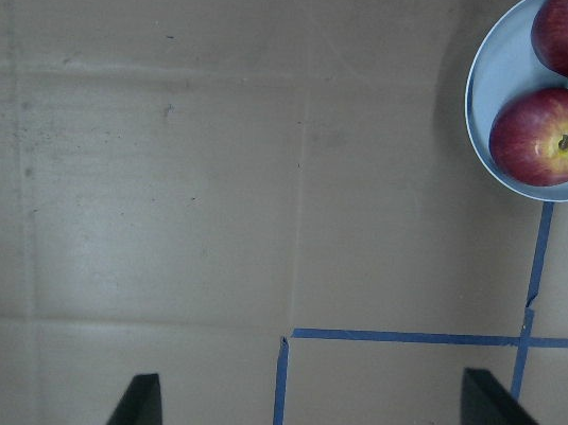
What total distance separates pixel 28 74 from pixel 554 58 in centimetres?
43.5

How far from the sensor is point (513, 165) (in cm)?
40.3

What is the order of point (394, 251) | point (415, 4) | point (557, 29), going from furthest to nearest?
point (394, 251), point (415, 4), point (557, 29)

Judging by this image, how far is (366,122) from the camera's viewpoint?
1.434 feet

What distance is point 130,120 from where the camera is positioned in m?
0.428

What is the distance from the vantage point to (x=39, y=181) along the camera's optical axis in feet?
1.433

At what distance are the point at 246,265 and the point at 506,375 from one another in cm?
28.5

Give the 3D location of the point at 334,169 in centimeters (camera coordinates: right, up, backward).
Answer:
(4.6, 4.0, -44.6)

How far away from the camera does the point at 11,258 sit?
0.452 meters

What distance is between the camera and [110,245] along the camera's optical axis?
45.3cm

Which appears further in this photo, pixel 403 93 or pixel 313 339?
pixel 313 339

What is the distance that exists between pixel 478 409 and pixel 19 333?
458 mm

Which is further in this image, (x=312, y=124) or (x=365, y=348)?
(x=365, y=348)

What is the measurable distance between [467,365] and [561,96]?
26.9 cm

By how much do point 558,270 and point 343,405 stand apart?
248 millimetres

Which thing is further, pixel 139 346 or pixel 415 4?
pixel 139 346

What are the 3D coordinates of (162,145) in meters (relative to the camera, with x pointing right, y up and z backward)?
(-0.108, 0.060, -0.435)

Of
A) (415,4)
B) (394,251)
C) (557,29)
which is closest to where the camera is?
(557,29)

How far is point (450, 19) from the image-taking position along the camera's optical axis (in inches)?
16.55

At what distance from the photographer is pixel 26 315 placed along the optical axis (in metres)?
0.465

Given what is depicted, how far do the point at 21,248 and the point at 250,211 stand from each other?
21.4cm

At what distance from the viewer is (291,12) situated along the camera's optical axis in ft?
1.357

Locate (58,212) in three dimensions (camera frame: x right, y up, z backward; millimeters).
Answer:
(-205, 0, -444)
